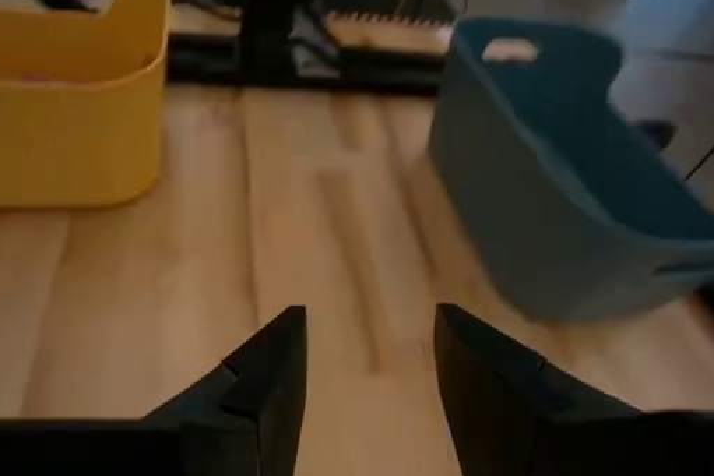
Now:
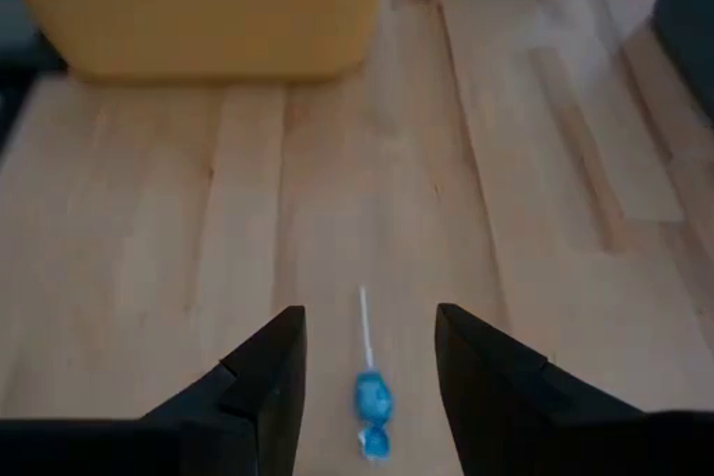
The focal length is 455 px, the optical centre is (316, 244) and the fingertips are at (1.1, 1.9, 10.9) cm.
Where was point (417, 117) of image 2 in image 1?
[204, 241]
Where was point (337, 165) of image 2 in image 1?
[112, 295]
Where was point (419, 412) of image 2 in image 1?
out of view
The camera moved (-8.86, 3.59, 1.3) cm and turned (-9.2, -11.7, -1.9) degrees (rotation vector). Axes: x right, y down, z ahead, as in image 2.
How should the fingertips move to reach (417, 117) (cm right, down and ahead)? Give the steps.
Match in image 1: (204, 241)
Lens distortion: small
Corrected for the turn = (204, 241) rotated by (9.2, 11.7, 1.9) degrees = (300, 166)
Shift in x = 300 - 417 = -117 px
Pixels from centre = 300 - 316 = -16 px
Depth = (focal length * move right - pixels from centre * move ahead) / shift = (455 * (-8.86) - (-16) * 1.3) / (-117) = (-4031.3 - (-20.8)) / (-117) = -4010.5 / (-117) = 34.3 cm
Right of the camera = (x - centre x) * depth / focal length = (417 - 316) * 34.3 / 455 = 7.6 cm
Down from the camera = (y - centre y) * depth / focal length = (117 - 244) * 34.3 / 455 = -9.6 cm
Offset = (right, down, depth) - fingertips = (7.6, -9.6, 34.3) - (1.1, 1.9, 10.9) = (6.5, -11.5, 23.4) cm
Between the fingers? no
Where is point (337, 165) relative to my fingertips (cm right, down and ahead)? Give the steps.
Match in image 1: (112, 295)
Lens distortion: small
Corrected for the turn = (112, 295) rotated by (9.2, 11.7, 1.9) degrees = (216, 216)
Shift in x = 216 - 337 = -121 px
Pixels from centre = 216 - 316 = -100 px
Depth = (focal length * move right - pixels from centre * move ahead) / shift = (455 * (-8.86) - (-100) * 1.3) / (-121) = (-4031.3 - (-130)) / (-121) = -3901.3 / (-121) = 32.2 cm
Right of the camera = (x - centre x) * depth / focal length = (337 - 316) * 32.2 / 455 = 1.5 cm
Down from the camera = (y - centre y) * depth / focal length = (165 - 244) * 32.2 / 455 = -5.6 cm
Offset = (right, down, depth) - fingertips = (1.5, -5.6, 32.2) - (1.1, 1.9, 10.9) = (0.4, -7.5, 21.3) cm
Between the fingers? no
